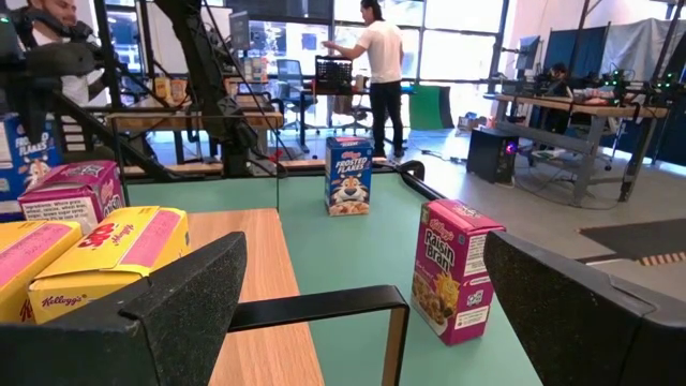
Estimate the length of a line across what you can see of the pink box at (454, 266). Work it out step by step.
Physical span ≈ 13.2 cm
Edges: (442, 340), (465, 206)
Apparent span = √((465 − 442)² + (340 − 206)²) = 136 px
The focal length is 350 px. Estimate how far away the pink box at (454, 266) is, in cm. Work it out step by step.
Depth = focal length × physical span ÷ apparent span = 350 × 13.2 ÷ 136 = 34.0 cm
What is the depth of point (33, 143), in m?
0.408
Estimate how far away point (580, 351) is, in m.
0.071
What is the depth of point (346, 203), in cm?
61.2
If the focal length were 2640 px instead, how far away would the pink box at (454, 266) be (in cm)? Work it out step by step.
Depth = focal length × physical span ÷ apparent span = 2640 × 13.2 ÷ 136 = 256.2 cm
